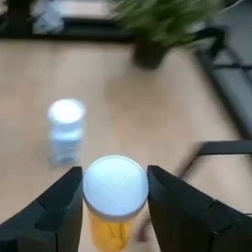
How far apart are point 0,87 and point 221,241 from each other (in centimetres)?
44.1

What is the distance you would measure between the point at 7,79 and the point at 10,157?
16.3 cm

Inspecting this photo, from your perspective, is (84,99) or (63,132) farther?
(84,99)

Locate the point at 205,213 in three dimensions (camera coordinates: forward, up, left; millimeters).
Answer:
(70, -22, -20)

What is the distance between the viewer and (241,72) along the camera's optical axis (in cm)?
212.6

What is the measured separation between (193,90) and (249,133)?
12.8 cm

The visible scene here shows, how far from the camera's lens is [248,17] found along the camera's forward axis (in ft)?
9.188

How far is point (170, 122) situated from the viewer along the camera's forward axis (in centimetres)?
45.1

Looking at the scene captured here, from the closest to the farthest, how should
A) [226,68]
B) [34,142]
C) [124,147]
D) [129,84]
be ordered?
[34,142], [124,147], [129,84], [226,68]

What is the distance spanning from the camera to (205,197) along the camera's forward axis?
0.262 ft

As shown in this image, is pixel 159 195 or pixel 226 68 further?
pixel 226 68

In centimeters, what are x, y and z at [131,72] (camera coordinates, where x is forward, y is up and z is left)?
(51.7, 10.1, -0.8)

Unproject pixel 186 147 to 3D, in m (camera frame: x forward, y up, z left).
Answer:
(0.422, -0.033, -0.090)

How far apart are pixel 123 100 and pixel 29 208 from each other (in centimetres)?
40.2

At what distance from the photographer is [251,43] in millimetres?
2452

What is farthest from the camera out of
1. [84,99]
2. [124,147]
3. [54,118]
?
[84,99]

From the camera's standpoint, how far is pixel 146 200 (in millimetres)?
102

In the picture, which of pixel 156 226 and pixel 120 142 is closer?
pixel 156 226

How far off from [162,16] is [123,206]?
1.208 feet

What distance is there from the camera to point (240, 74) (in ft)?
6.910

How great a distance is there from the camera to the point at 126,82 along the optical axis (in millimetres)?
496

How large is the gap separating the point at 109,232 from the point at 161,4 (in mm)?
362

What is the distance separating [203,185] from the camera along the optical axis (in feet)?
1.258
